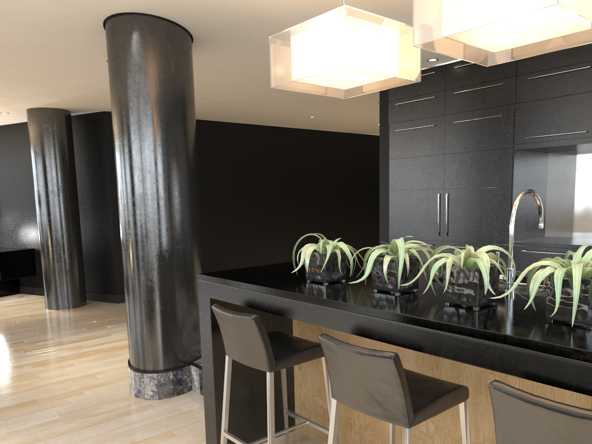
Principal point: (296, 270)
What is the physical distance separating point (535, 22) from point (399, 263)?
988mm

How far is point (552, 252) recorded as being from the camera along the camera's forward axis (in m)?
4.37

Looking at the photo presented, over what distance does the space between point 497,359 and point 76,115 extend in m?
7.41

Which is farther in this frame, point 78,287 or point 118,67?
point 78,287

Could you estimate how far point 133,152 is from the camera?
3.58m

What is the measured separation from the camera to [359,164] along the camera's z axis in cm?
1049

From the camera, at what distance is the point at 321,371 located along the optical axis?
3020mm

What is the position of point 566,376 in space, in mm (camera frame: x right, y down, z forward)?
(723, 283, 1365)

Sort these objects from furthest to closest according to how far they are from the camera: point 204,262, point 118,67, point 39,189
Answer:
point 204,262 → point 39,189 → point 118,67

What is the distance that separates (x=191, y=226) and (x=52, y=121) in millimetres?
4121

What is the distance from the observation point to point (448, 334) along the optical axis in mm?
1633

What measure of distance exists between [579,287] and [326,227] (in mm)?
8640

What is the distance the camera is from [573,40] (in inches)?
79.7

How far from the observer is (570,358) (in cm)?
135

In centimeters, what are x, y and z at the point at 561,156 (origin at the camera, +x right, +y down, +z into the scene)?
(255, -109, 490)

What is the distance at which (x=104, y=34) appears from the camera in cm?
387

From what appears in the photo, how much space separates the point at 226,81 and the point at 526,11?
4327mm

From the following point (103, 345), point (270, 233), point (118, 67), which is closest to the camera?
point (118, 67)

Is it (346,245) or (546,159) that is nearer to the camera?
(346,245)

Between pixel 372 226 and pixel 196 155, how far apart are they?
23.9ft

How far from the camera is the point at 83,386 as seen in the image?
4.14 meters

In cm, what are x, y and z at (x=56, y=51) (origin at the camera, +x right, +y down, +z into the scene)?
(-201, -184, 428)

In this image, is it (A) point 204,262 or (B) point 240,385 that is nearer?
(B) point 240,385
